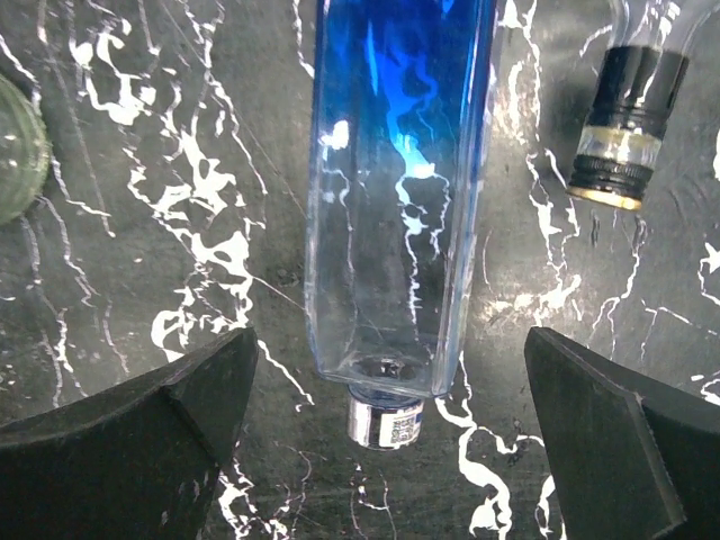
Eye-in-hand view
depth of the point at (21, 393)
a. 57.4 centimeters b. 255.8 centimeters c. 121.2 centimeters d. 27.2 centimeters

d

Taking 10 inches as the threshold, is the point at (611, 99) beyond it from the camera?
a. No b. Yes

a

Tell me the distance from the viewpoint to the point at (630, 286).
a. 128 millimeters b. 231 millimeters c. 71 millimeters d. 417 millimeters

b

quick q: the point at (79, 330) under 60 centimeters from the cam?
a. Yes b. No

a

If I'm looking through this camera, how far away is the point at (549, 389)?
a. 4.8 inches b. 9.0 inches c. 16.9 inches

a

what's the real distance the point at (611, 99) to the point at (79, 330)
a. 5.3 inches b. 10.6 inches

b

